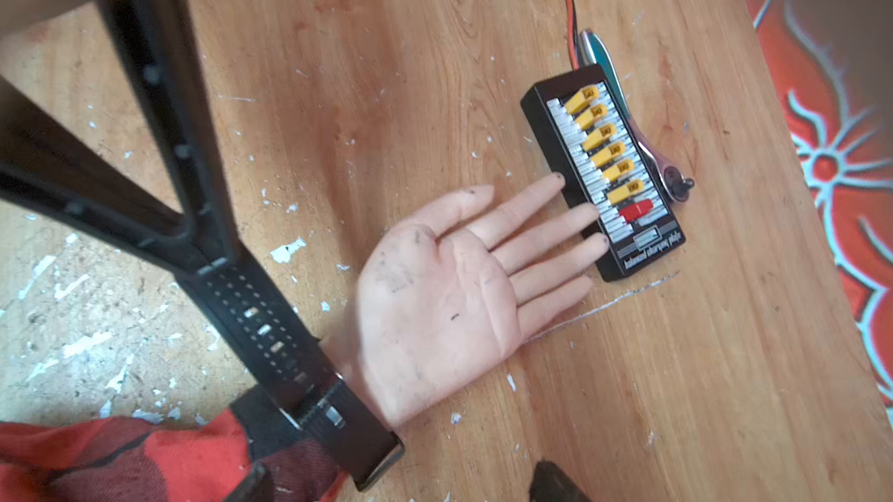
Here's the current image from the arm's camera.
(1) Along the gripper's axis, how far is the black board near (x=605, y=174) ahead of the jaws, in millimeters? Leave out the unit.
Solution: 196
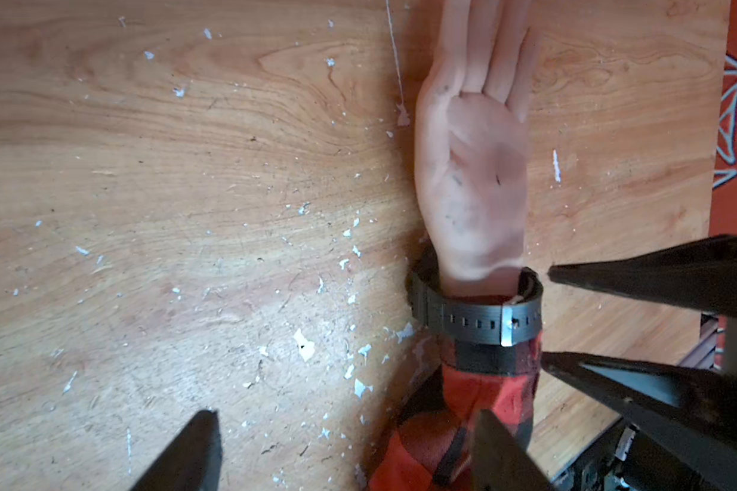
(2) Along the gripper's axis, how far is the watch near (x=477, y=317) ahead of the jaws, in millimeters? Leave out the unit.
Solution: 115
